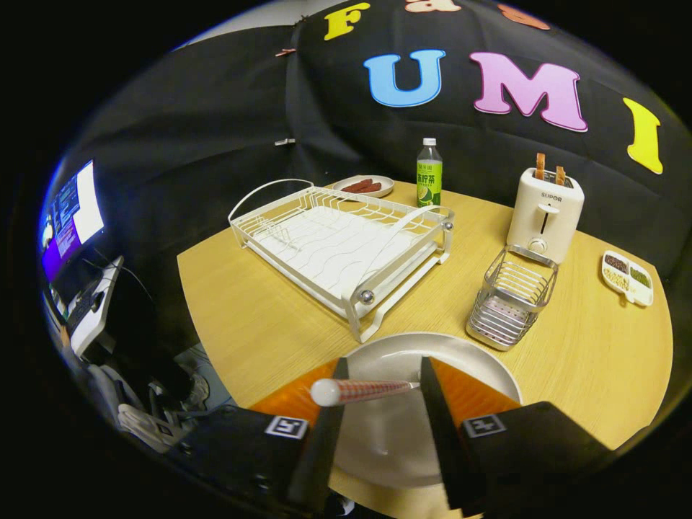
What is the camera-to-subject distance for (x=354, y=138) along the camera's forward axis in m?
0.826

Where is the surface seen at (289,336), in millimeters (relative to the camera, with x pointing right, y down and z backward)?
(-77, 112, -288)

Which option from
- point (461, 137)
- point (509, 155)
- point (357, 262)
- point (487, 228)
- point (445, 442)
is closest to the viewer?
point (445, 442)

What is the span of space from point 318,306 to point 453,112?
0.714 meters

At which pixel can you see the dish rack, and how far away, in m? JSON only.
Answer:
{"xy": [342, 241], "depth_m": 0.454}

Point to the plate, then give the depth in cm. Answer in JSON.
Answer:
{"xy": [454, 353], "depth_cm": 20.5}

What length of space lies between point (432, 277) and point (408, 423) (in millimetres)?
246

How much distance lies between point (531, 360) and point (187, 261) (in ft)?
2.421

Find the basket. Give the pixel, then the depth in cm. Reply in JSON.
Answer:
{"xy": [512, 299], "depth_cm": 17.3}

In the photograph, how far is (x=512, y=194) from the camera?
56.0 cm

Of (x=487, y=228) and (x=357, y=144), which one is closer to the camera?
(x=487, y=228)

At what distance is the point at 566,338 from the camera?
0.186m

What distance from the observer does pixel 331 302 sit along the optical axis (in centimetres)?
29.4

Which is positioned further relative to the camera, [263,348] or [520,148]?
[520,148]

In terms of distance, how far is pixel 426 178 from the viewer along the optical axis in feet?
1.545

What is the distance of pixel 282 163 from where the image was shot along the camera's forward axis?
3.241 feet

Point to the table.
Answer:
(591, 367)

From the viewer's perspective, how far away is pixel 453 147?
1.981ft

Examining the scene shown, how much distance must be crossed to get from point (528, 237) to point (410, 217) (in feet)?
0.781

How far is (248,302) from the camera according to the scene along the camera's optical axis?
1.176 ft

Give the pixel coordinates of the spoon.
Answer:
(362,391)

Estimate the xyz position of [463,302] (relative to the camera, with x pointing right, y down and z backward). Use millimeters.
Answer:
(159, 67, -288)
